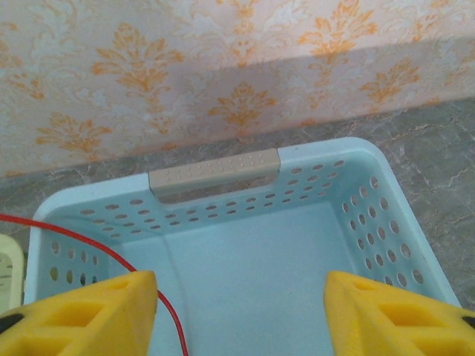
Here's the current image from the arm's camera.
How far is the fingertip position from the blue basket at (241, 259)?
0.140m
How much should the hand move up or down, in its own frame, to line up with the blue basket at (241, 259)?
0.088m down
